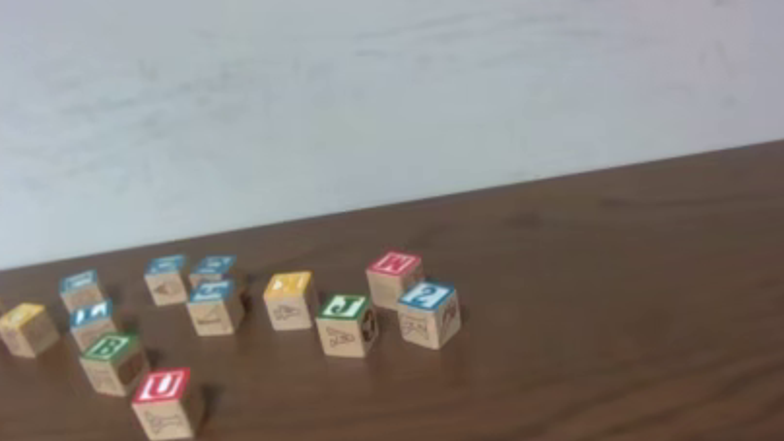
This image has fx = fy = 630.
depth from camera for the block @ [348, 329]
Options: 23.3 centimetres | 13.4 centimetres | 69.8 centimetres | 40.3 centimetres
40.3 centimetres
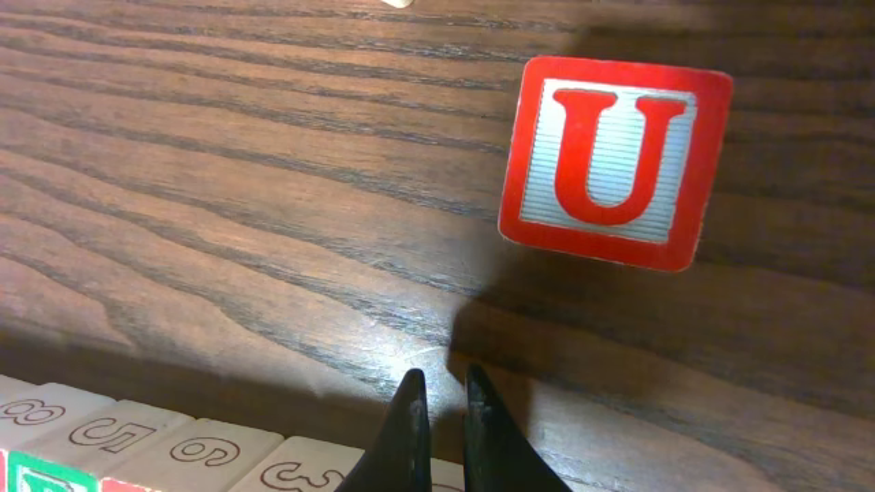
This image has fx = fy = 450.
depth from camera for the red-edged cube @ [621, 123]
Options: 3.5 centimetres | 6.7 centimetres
6.7 centimetres
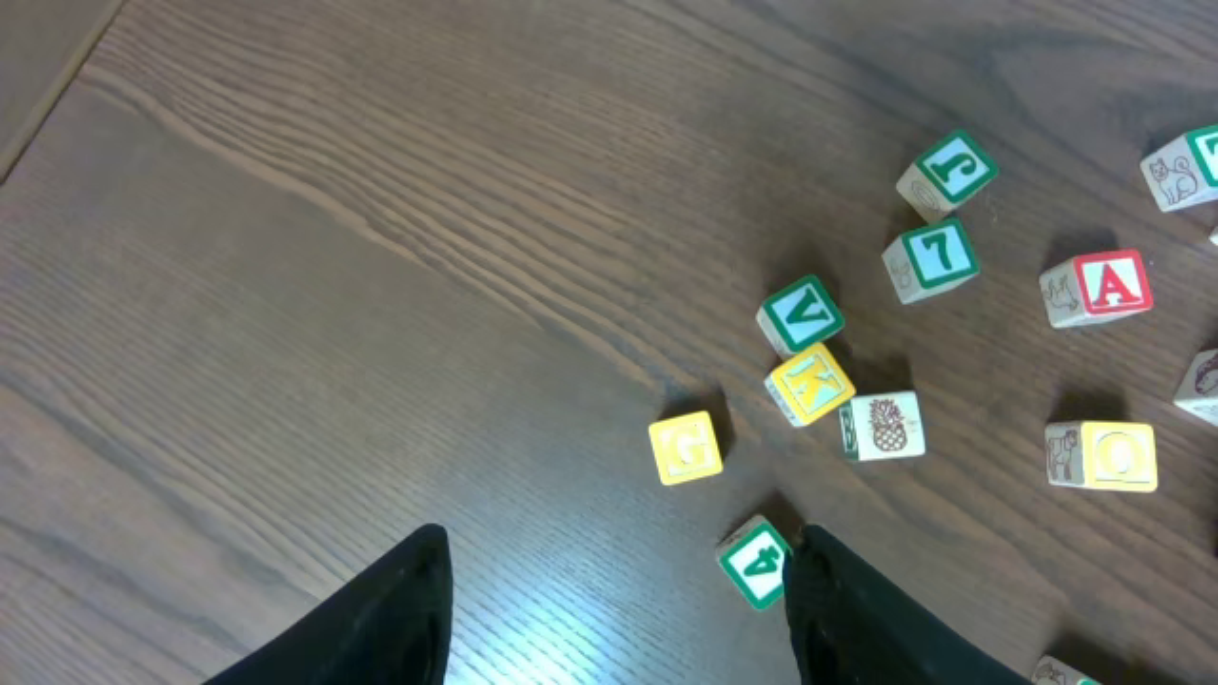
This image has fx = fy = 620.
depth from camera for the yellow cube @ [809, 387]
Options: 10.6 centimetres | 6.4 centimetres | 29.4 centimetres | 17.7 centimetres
29.4 centimetres
